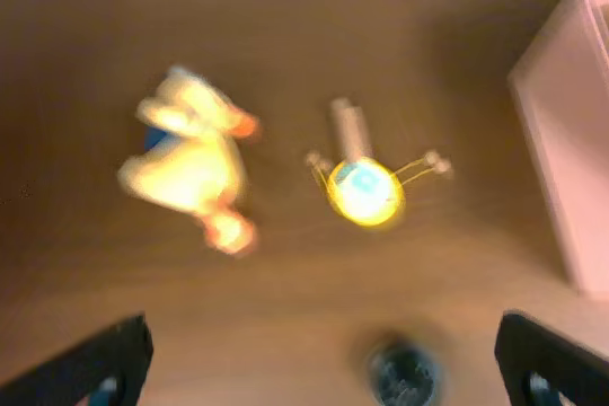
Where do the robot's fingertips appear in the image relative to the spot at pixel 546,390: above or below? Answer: In the image, the robot's fingertips are above the spot at pixel 546,390.
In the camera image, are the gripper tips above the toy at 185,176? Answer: No.
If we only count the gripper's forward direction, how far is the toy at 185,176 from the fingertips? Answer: 0.190 m forward.
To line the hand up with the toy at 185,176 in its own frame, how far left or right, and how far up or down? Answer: Move the gripper 0.108 m left and 0.032 m down.
